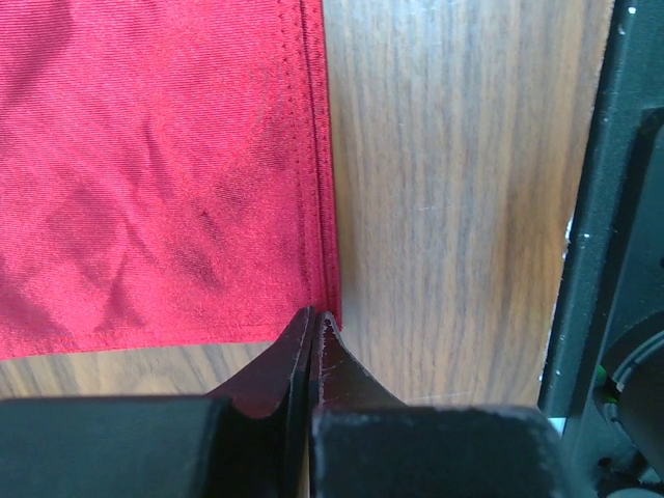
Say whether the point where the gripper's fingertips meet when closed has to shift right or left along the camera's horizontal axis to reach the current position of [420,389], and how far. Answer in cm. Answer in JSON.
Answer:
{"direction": "right", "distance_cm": 4.4}

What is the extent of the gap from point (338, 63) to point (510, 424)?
0.116m

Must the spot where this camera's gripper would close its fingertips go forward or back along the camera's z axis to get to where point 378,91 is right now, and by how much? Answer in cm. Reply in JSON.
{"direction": "back", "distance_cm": 2.3}

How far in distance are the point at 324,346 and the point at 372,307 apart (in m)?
0.057

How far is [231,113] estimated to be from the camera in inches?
5.07

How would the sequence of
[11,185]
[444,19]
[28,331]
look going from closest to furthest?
[444,19]
[11,185]
[28,331]

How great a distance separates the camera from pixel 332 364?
0.093 m

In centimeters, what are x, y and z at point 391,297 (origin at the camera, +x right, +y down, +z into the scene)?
(2.1, 1.7, 15.8)

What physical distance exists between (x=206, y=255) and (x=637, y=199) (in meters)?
0.151

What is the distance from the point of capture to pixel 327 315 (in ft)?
0.447

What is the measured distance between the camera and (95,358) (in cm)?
17.3

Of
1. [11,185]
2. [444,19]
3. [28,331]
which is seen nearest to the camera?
[444,19]

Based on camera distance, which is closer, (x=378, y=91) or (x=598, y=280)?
(x=378, y=91)

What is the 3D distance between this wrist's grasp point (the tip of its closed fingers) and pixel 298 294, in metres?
0.014

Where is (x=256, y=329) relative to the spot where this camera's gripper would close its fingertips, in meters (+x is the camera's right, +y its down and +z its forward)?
(-0.025, 0.007, 0.016)

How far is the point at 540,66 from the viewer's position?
0.122 m

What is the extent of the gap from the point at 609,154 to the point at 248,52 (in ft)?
0.392

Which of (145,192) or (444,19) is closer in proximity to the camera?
(444,19)

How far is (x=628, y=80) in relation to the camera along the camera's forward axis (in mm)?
121

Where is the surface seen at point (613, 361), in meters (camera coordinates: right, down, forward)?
(0.105, 0.042, 0.153)

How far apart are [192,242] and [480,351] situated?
12.4 centimetres

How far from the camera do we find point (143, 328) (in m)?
0.165

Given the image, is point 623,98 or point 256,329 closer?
point 623,98

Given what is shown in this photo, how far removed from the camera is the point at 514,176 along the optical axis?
0.136 meters

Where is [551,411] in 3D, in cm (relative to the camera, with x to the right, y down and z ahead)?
(9.5, 7.1, 17.9)

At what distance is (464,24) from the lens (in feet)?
0.385

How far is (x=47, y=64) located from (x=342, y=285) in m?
0.120
